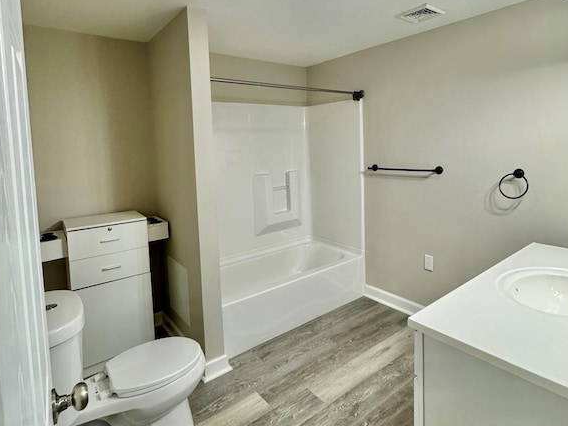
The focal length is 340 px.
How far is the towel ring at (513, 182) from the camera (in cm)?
204.9
